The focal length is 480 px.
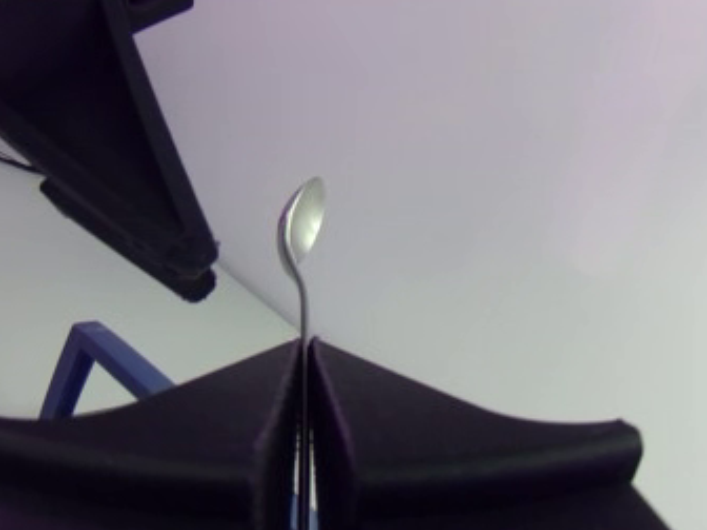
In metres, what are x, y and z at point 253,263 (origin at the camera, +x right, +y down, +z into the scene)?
(-0.187, -0.001, 0.884)

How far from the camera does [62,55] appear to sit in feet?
0.334

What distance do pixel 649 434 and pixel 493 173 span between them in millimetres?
470

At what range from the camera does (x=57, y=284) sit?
55.2cm

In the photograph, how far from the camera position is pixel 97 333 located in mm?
207

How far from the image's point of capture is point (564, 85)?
626mm

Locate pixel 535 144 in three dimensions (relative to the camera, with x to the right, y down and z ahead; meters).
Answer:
(0.271, -0.173, 0.655)

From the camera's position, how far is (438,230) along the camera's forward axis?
0.730 metres

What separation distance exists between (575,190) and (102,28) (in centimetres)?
65.8

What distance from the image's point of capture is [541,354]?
66.6cm

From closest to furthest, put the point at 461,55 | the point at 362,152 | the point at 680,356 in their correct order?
the point at 680,356, the point at 461,55, the point at 362,152

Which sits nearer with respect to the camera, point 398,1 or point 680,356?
point 680,356

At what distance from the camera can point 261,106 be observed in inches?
34.04

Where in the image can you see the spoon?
(301, 232)

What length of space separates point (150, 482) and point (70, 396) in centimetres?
24.0

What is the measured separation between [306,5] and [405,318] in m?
0.604

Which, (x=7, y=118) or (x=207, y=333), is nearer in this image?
(x=7, y=118)

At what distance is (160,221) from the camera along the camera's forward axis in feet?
0.373
